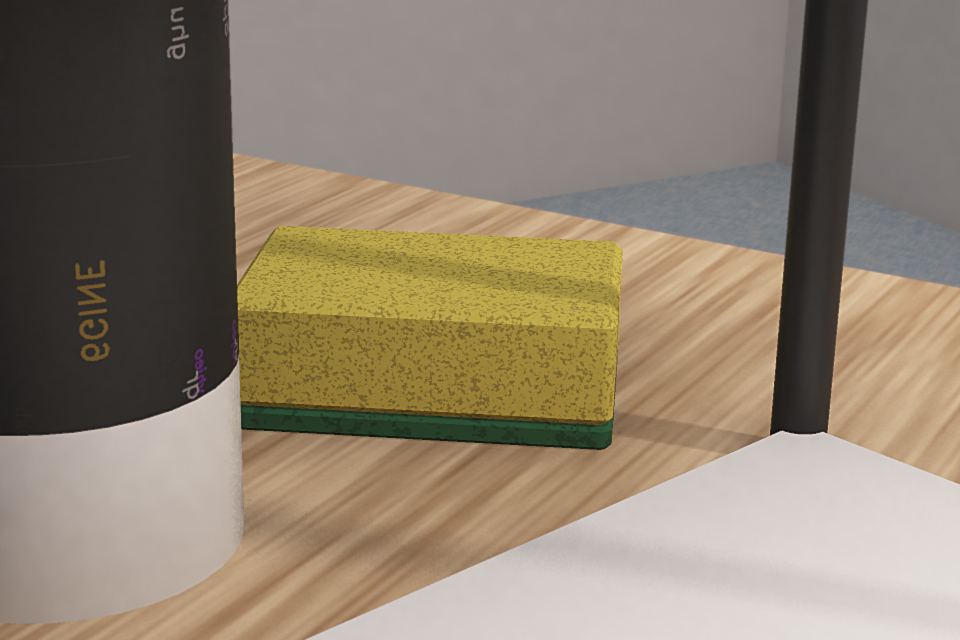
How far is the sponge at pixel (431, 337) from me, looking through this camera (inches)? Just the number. 16.7
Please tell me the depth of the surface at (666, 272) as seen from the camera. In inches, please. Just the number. 21.7
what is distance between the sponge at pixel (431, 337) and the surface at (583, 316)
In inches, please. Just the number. 1.4
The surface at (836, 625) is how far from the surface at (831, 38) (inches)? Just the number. 5.0
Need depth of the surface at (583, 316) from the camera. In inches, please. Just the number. 16.6
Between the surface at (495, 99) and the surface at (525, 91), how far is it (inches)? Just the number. 2.7
